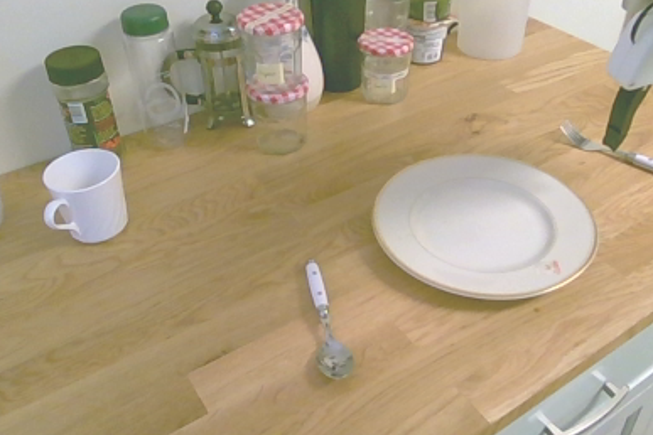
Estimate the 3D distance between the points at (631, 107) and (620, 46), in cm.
8.4
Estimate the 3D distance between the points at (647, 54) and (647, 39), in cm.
1.7
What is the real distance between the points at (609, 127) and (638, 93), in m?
0.064
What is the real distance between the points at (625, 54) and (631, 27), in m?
0.030
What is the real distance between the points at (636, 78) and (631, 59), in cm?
2.5
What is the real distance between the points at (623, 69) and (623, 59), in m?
0.010
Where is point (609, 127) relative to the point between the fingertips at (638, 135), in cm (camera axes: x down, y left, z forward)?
-0.7, 4.6, -3.0
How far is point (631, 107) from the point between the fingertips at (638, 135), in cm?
8.6
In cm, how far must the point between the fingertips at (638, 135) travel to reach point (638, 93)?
10.1
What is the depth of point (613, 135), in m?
0.750
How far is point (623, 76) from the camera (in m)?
0.656
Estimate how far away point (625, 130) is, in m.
0.733
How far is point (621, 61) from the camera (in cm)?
65.4
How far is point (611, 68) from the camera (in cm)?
66.6
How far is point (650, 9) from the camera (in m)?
0.622
